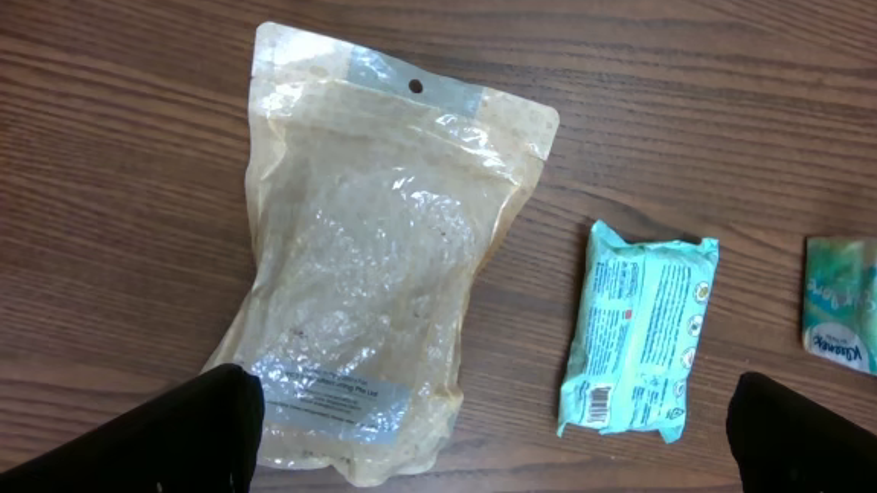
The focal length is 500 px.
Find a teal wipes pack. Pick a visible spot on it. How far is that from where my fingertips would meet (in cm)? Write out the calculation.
Where the fingertips would meet: pixel (484, 394), depth ≈ 9.5 cm
Teal wipes pack: pixel (648, 278), depth ≈ 27.5 cm
Forward = object depth − fingertip depth = 27.5 − 9.5 = 18.0 cm
Right of the fingertips ≈ 9.0 cm
Down from the fingertips ≈ -0.1 cm
Distance = √(forward² + right² + down²) = √(18.0² + 9.0² + (-0.1)²) = 20.1 cm
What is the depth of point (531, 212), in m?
0.29
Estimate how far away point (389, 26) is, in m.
0.27
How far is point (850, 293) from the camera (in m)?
0.28
